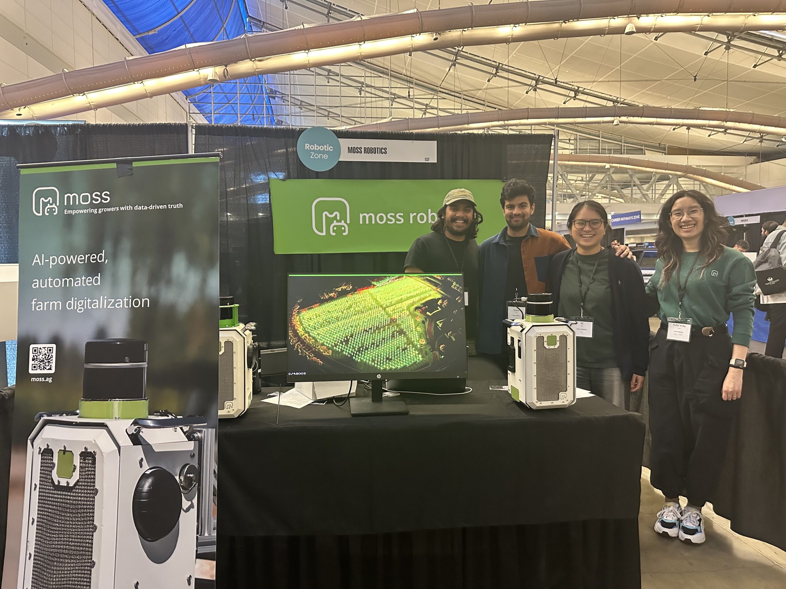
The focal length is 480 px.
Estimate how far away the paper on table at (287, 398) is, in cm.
200.0
